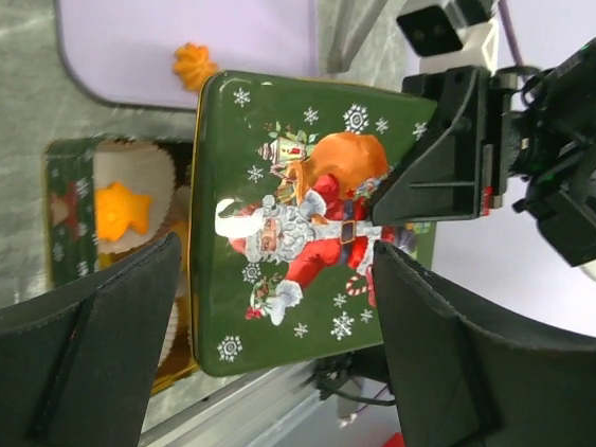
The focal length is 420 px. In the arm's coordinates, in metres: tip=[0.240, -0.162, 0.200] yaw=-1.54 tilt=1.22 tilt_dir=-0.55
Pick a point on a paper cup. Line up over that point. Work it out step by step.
Paper cup: at (139, 165)
Going straight down, the gripper lands at: (29, 227)
Error right in the image ≈ 0.061 m
Error up in the image ≈ 0.042 m
Image right, in the arm's axes = (cos(yaw), sin(yaw)) = (cos(-1.54), sin(-1.54)) = (0.031, -1.000)
Image up, in the arm's axes = (-sin(yaw), cos(yaw)) = (1.000, 0.031)
Move = error right × image right + error up × image up = 0.061 × (0.031, -1.000) + 0.042 × (1.000, 0.031) = (0.044, -0.060) m
Goal = tip + move = (0.240, -0.162) + (0.044, -0.060) = (0.284, -0.222) m
Distance to move = √(0.044² + (-0.060)²) = 0.074 m
Lined up before moving (within 0.02 m)? 0.074 ≥ 0.02, so no
